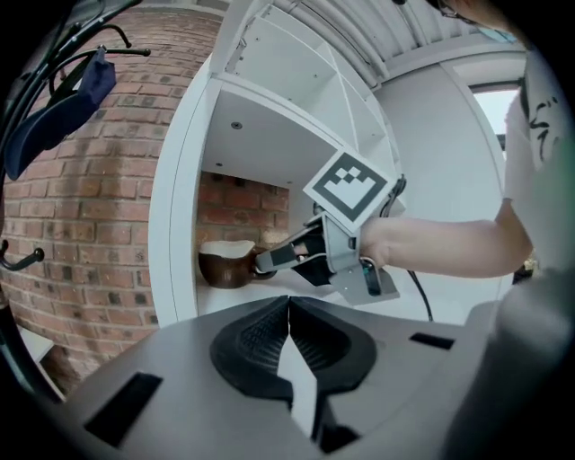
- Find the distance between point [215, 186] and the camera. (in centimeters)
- Somewhere near 36.1 cm.
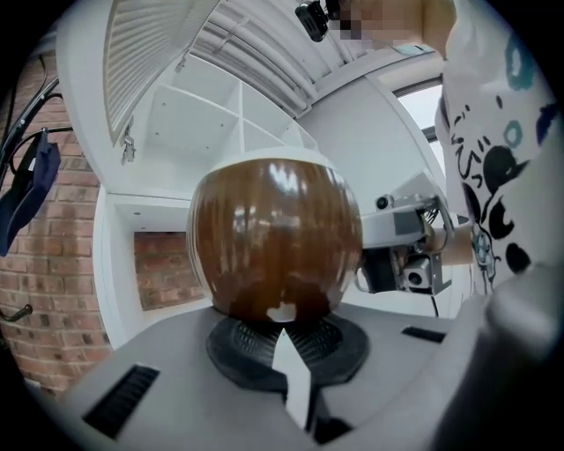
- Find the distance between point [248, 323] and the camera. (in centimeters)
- Somewhere near 7.0 cm.
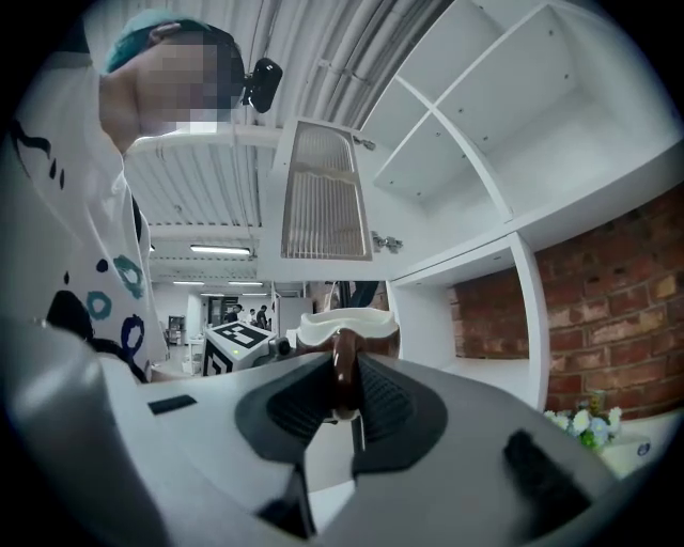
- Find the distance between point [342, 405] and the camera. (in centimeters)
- Somewhere near 8.8 cm.
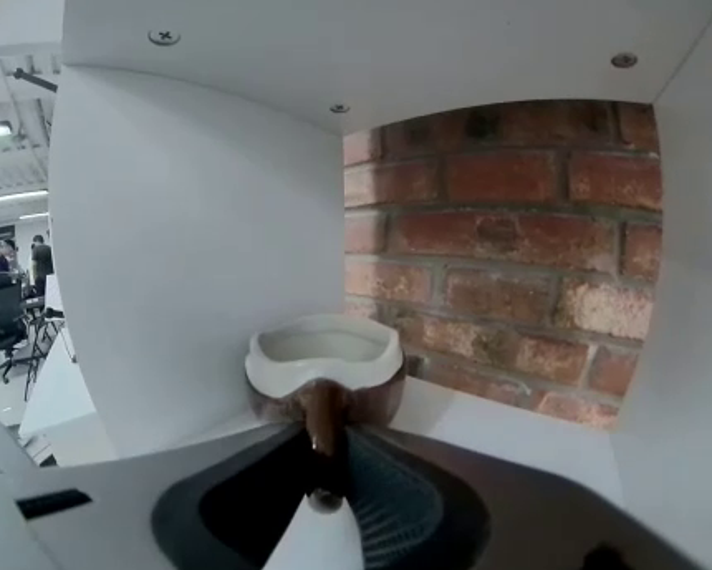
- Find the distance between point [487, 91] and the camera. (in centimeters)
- Somewhere near 13.9 cm.
